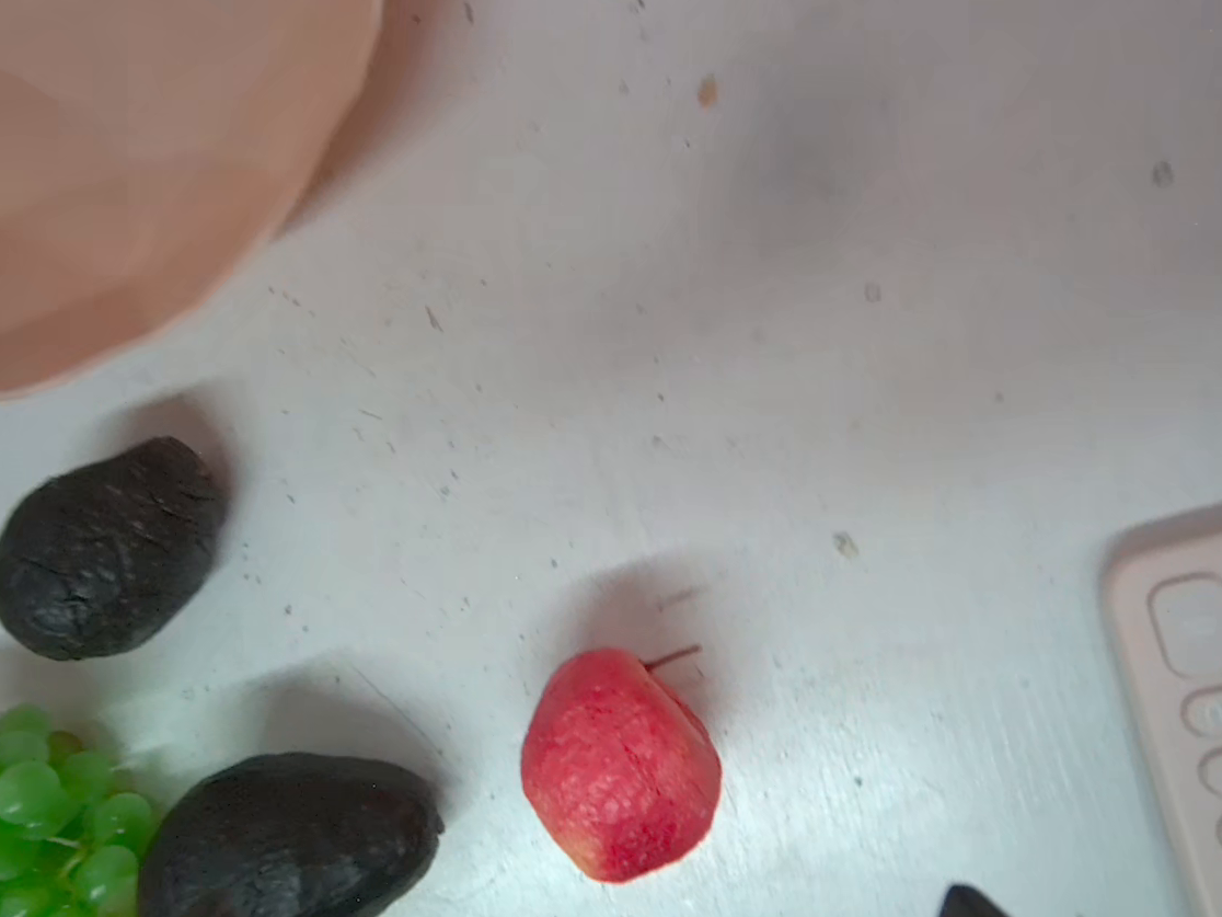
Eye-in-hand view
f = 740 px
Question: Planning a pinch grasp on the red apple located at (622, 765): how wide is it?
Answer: The red apple located at (622, 765) is approximately 54 millimeters in width.

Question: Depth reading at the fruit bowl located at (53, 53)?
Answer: From the viewpoint of this photo, the fruit bowl located at (53, 53) is 273 millimeters away.

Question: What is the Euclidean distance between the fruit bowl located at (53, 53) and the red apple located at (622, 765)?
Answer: The distance of the fruit bowl located at (53, 53) from the red apple located at (622, 765) is about 312 millimeters.

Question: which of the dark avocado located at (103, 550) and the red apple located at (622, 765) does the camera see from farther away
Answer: Measured from the camera, the farther of the dark avocado located at (103, 550) and the red apple located at (622, 765) is the dark avocado.

